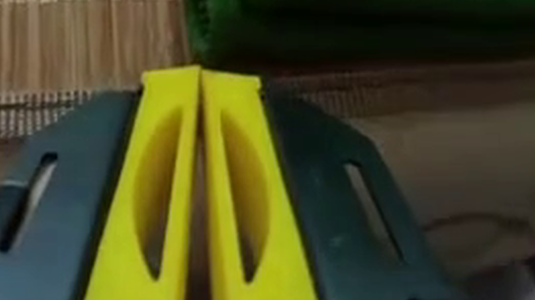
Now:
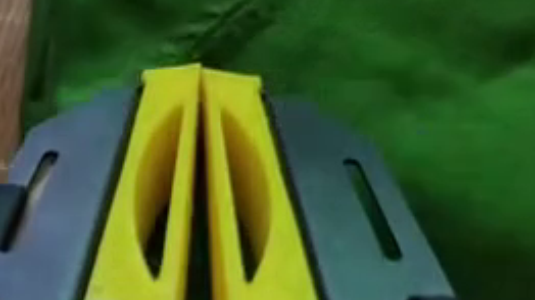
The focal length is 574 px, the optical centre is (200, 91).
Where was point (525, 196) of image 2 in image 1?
out of view
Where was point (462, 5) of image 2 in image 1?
out of view
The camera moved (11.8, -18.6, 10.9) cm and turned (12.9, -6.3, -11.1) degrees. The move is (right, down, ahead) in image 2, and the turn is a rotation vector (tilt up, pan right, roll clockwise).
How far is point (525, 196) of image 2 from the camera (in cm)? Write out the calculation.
Match in image 1: out of view, so can't triangulate
Depth ≈ 24.9 cm
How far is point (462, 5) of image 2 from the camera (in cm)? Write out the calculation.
Match in image 1: out of view, so can't triangulate
Depth ≈ 30.0 cm
